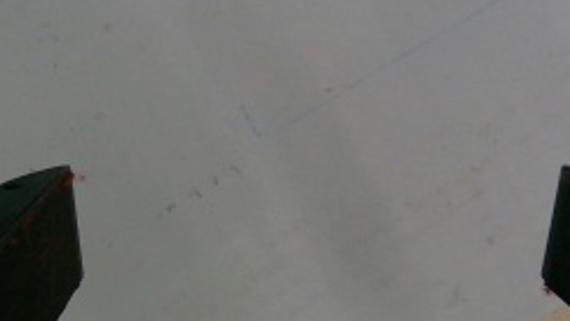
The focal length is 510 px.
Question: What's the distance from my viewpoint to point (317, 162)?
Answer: I'd estimate 0.233 metres.

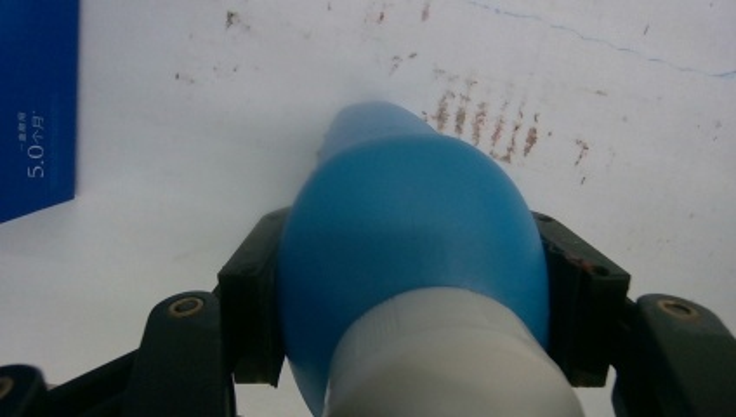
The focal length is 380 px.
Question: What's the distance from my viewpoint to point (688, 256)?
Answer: I'd estimate 0.252 metres.

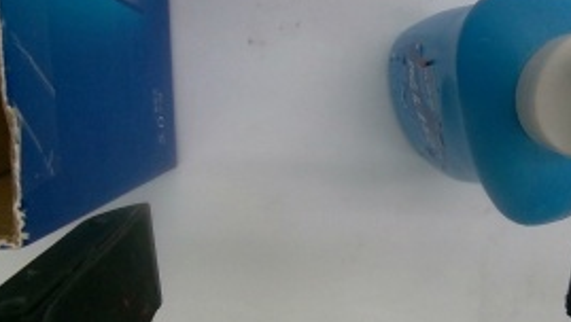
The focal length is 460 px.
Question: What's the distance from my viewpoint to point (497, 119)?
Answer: I'd estimate 0.136 metres.

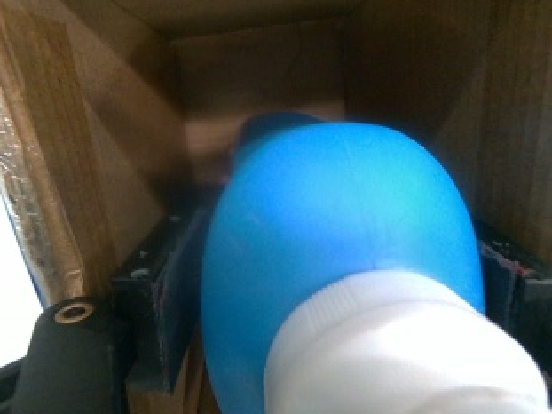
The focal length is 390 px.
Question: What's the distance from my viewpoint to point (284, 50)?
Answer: I'd estimate 0.208 metres.

